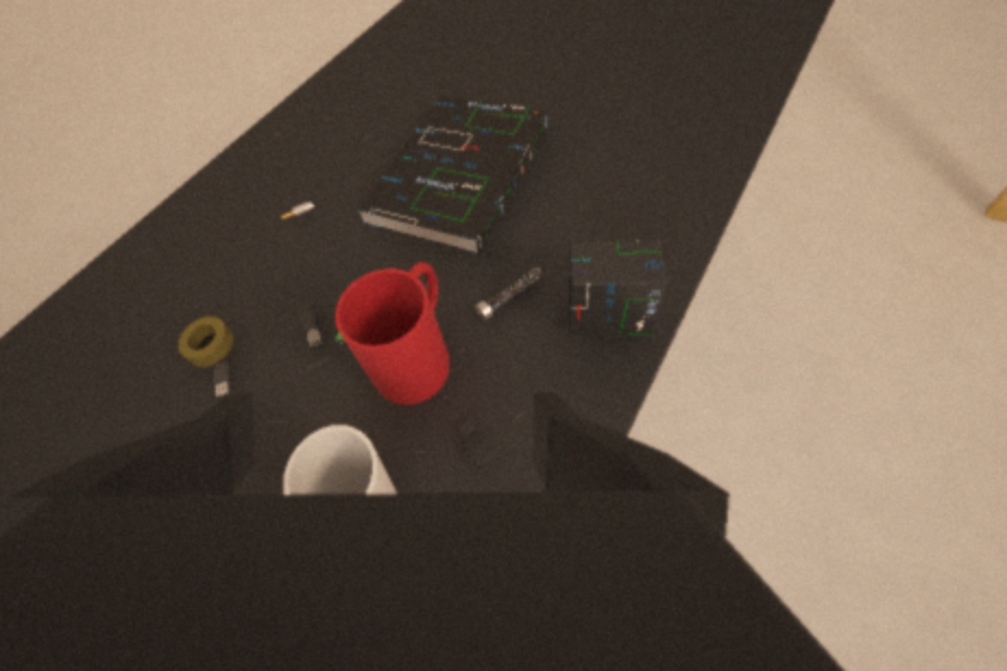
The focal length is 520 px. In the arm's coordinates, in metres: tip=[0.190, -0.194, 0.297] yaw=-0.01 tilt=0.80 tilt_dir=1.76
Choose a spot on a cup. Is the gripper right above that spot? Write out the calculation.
Cup: pixel (336, 465)
Spot straight below the gripper: (490, 567)
Offset right in the picture ≈ -0.112 m
Offset up in the picture ≈ 0.068 m
Picture right, in the arm's axes = (cos(yaw), sin(yaw)) = (cos(-0.01), sin(-0.01)) = (1.000, -0.010)
Picture up, in the arm's axes = (-sin(yaw), cos(yaw)) = (0.010, 1.000)
Move = offset right · picture right + offset up · picture up = -0.112 · (1.000, -0.010) + 0.068 · (0.010, 1.000) = (-0.111, 0.069) m
Target = tip + move = (0.190, -0.194) + (-0.111, 0.069) = (0.079, -0.125) m
Length of the move = √((-0.111)² + 0.069²) = 0.131 m
Lined up (within 0.02 m)? 0.131 ≥ 0.02, so no
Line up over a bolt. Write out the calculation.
Bolt: pixel (506, 293)
Spot straight below the gripper: (490, 567)
Offset right in the picture ≈ 0.037 m
Offset up in the picture ≈ 0.243 m
Picture right, in the arm's axes = (cos(yaw), sin(yaw)) = (cos(-0.01), sin(-0.01)) = (1.000, -0.010)
Picture up, in the arm's axes = (-sin(yaw), cos(yaw)) = (0.010, 1.000)
Move = offset right · picture right + offset up · picture up = 0.037 · (1.000, -0.010) + 0.243 · (0.010, 1.000) = (0.039, 0.243) m
Target = tip + move = (0.190, -0.194) + (0.039, 0.243) = (0.229, 0.049) m
Length of the move = √(0.039² + 0.243²) = 0.246 m
Lined up before moving (within 0.02 m)? 0.246 ≥ 0.02, so no
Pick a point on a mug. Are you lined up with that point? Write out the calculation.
Mug: pixel (389, 319)
Spot straight below the gripper: (490, 567)
Offset right in the picture ≈ -0.080 m
Offset up in the picture ≈ 0.211 m
Picture right, in the arm's axes = (cos(yaw), sin(yaw)) = (cos(-0.01), sin(-0.01)) = (1.000, -0.010)
Picture up, in the arm's axes = (-sin(yaw), cos(yaw)) = (0.010, 1.000)
Move = offset right · picture right + offset up · picture up = -0.080 · (1.000, -0.010) + 0.211 · (0.010, 1.000) = (-0.078, 0.212) m
Target = tip + move = (0.190, -0.194) + (-0.078, 0.212) = (0.112, 0.018) m
Length of the move = √((-0.078)² + 0.212²) = 0.226 m
Lined up (within 0.02 m)? 0.226 ≥ 0.02, so no
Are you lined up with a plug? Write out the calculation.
Plug: pixel (221, 377)
Spot straight below the gripper: (490, 567)
Offset right in the picture ≈ -0.266 m
Offset up in the picture ≈ 0.181 m
Picture right, in the arm's axes = (cos(yaw), sin(yaw)) = (cos(-0.01), sin(-0.01)) = (1.000, -0.010)
Picture up, in the arm's axes = (-sin(yaw), cos(yaw)) = (0.010, 1.000)
Move = offset right · picture right + offset up · picture up = -0.266 · (1.000, -0.010) + 0.181 · (0.010, 1.000) = (-0.264, 0.184) m
Target = tip + move = (0.190, -0.194) + (-0.264, 0.184) = (-0.074, -0.010) m
Length of the move = √((-0.264)² + 0.184²) = 0.322 m
Lined up (within 0.02 m)? 0.322 ≥ 0.02, so no
